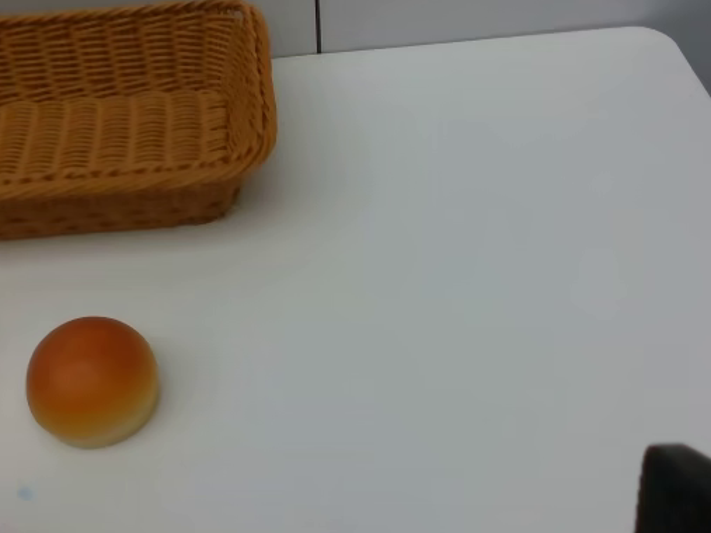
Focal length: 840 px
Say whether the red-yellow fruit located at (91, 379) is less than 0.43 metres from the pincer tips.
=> Yes
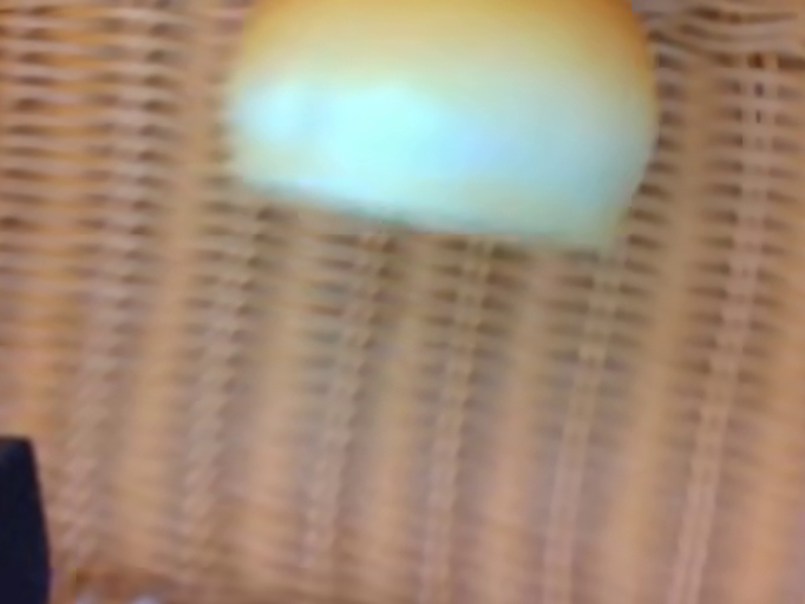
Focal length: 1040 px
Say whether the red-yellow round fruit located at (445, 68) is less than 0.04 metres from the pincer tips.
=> No
